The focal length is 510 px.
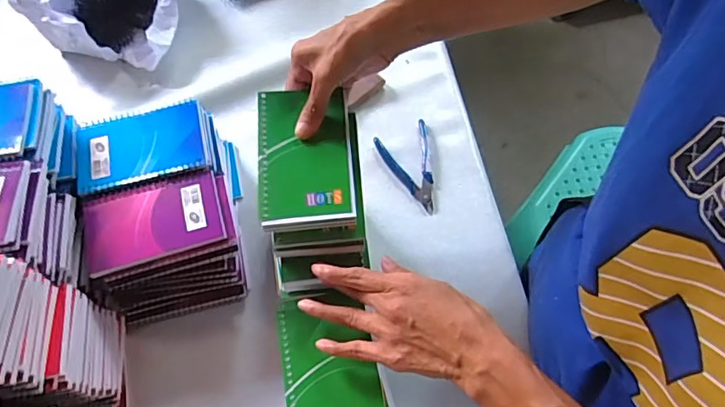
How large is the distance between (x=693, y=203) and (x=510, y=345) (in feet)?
0.518

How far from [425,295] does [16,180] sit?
38.1cm

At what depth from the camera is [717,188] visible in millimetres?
245

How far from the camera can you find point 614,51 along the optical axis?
167.9 cm

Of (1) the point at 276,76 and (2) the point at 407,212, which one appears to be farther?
(1) the point at 276,76

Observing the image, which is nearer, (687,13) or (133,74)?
(687,13)

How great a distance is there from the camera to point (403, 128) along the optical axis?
678 mm

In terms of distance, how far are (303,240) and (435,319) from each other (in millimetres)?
137

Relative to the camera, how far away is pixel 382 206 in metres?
0.630

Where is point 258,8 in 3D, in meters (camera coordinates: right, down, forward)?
(-0.157, -0.296, 0.788)

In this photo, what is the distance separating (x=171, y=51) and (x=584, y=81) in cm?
141.4

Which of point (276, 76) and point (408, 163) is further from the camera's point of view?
point (276, 76)

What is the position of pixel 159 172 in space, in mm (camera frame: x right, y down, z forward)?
(-207, -31, 530)

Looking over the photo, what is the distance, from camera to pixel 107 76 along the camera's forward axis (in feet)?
2.465

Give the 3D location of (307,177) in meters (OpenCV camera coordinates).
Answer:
(-0.048, -0.023, 0.452)

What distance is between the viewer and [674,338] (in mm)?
289

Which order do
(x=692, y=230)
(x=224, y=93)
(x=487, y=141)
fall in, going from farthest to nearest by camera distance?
1. (x=487, y=141)
2. (x=224, y=93)
3. (x=692, y=230)

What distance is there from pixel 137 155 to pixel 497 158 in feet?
4.042

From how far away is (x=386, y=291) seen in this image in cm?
40.8

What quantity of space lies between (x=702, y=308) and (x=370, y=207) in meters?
0.402

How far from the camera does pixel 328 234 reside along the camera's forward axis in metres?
0.452

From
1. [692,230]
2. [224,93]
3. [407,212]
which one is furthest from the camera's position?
[224,93]

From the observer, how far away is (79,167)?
0.547 m
